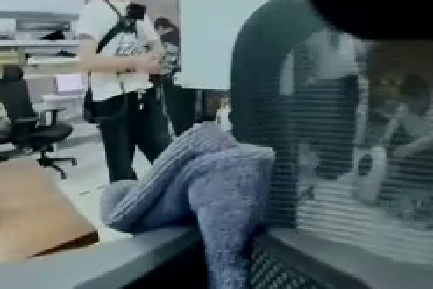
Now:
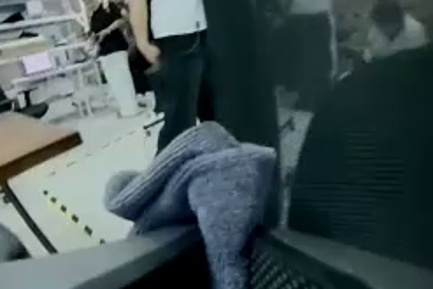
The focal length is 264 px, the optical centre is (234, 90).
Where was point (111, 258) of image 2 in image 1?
on the gripper
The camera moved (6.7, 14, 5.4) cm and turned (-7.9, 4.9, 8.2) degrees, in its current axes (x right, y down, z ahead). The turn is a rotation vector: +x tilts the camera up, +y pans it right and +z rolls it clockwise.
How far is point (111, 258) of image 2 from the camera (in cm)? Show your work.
Same point in image 1: it moves with the camera, so can't triangulate
Depth by eye: about 6.5 cm
